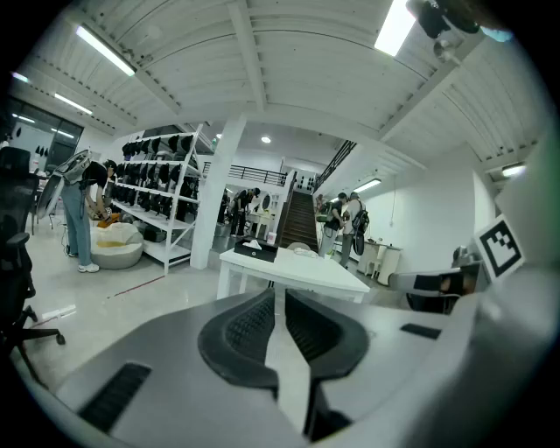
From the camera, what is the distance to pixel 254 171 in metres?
8.041

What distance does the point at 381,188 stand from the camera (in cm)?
330.2

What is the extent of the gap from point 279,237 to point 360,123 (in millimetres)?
3264

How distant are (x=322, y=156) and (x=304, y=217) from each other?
4.436 metres

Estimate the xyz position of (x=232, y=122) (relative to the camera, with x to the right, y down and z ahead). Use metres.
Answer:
(-0.788, -1.691, 1.819)

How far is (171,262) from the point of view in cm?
154.0

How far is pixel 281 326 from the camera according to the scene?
3.701 feet

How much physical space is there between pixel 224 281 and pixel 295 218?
4.795m

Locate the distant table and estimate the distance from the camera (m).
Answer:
(294,268), 0.712 m

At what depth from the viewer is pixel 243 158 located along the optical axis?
796.5cm

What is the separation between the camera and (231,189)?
8219 mm

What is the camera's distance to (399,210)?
252.5 cm

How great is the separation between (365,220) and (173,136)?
11.246 feet

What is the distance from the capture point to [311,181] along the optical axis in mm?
9267

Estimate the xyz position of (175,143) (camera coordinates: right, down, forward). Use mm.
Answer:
(-1363, -1053, 1306)

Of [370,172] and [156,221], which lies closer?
[156,221]

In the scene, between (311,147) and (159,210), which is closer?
(159,210)

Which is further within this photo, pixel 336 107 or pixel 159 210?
pixel 336 107
